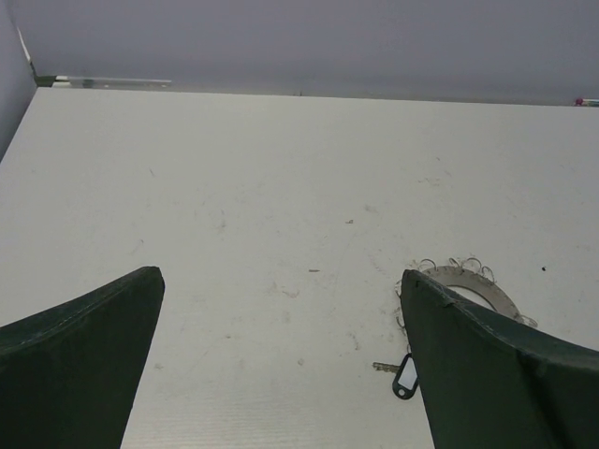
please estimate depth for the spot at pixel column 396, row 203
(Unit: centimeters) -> It's 55.9 cm away.
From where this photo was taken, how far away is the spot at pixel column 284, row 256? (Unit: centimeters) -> I'd estimate 47.9 cm.
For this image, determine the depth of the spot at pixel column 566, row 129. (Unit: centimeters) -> 73.1 cm.
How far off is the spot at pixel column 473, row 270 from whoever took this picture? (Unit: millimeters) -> Its depth is about 498 mm.
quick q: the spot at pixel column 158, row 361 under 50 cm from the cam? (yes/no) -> yes
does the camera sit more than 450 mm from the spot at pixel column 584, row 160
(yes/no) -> yes
